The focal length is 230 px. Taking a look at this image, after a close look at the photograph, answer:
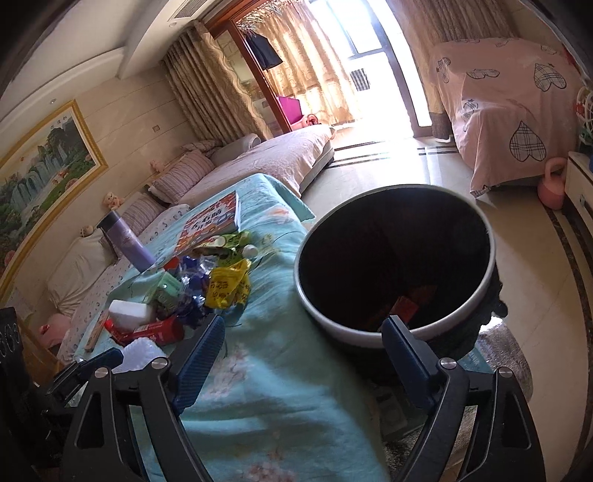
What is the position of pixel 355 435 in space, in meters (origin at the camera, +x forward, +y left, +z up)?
(0.109, -0.035, -0.116)

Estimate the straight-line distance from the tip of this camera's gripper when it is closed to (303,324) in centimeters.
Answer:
7.2

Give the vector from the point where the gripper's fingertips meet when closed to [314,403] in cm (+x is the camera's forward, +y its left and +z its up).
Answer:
(0.5, -0.8, -6.6)

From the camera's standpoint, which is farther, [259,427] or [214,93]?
[214,93]

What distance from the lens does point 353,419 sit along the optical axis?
12.1 centimetres

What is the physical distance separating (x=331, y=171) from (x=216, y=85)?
1.67 meters

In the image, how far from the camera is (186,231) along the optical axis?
489mm

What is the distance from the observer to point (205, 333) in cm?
9.3

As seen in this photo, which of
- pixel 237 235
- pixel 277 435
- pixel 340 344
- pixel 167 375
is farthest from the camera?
pixel 237 235

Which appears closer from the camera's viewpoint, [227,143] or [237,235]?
[237,235]

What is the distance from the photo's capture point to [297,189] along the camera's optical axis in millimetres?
1401

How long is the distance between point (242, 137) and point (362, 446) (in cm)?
261.5

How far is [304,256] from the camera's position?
247mm

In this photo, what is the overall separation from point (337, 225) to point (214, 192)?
1.50 meters

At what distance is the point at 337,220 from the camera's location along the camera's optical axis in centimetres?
27.9

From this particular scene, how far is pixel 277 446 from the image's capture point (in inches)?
4.79

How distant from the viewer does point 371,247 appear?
294 millimetres

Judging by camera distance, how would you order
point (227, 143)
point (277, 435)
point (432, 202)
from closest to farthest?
point (277, 435), point (432, 202), point (227, 143)

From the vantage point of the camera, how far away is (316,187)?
65.18 inches

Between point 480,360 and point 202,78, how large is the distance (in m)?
3.02

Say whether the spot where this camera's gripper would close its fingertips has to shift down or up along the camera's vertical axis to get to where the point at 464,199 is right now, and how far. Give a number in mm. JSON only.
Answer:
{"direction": "up", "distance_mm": 93}

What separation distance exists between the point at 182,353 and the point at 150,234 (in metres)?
1.80

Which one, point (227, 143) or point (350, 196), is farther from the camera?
point (227, 143)

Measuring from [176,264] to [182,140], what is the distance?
2883 millimetres

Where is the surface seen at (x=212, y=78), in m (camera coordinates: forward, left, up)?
(1.811, 0.968, 1.929)

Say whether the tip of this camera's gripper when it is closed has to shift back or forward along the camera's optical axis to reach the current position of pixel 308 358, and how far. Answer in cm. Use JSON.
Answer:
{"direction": "forward", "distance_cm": 4.1}

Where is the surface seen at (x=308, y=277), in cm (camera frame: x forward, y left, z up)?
(23.8, -0.8, -2.4)
